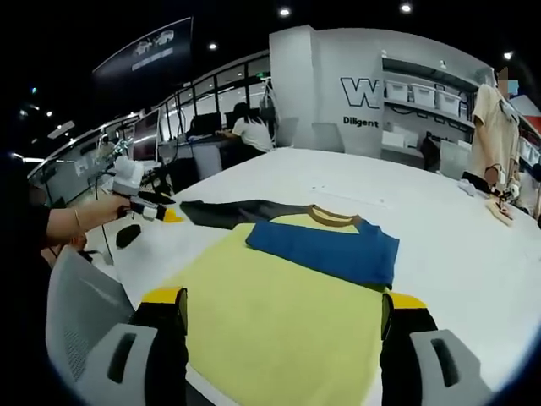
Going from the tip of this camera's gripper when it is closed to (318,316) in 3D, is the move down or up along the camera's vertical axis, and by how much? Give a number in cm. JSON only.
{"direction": "down", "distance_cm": 9.2}

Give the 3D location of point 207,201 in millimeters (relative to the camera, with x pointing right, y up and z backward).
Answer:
(-239, 34, -550)

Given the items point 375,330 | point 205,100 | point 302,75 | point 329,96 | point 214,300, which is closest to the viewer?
point 375,330

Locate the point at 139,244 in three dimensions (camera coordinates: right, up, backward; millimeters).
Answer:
(-385, -87, -367)

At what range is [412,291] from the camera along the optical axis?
0.219 m

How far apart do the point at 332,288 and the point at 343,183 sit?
439 mm

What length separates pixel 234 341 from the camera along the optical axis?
7.38 inches

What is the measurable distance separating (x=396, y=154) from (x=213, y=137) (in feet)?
8.073

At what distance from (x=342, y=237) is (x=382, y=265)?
4.25 inches

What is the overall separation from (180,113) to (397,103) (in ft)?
18.304

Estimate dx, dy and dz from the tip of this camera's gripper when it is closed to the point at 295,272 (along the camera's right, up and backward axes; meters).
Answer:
(0.014, -0.048, -0.164)

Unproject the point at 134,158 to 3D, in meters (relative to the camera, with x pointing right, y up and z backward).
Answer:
(-0.705, 0.259, -0.619)

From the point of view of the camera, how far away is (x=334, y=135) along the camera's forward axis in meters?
1.986

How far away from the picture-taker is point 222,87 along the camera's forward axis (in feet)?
10.936

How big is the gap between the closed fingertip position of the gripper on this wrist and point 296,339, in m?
0.127

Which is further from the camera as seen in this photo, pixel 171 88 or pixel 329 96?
pixel 171 88

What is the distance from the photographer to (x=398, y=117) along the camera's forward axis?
182.5 centimetres

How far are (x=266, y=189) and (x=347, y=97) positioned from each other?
2.399 meters

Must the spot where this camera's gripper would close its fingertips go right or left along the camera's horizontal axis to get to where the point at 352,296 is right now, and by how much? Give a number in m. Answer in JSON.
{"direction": "right", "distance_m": 0.100}

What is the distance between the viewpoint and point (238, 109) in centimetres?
186.7

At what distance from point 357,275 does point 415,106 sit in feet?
6.725

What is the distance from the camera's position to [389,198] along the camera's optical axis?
19.71 inches

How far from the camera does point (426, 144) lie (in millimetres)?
1489

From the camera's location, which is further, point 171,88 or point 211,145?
point 171,88

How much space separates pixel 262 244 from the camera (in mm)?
354

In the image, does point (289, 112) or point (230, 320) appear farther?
point (289, 112)

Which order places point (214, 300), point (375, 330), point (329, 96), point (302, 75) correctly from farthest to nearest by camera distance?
point (329, 96) → point (302, 75) → point (214, 300) → point (375, 330)
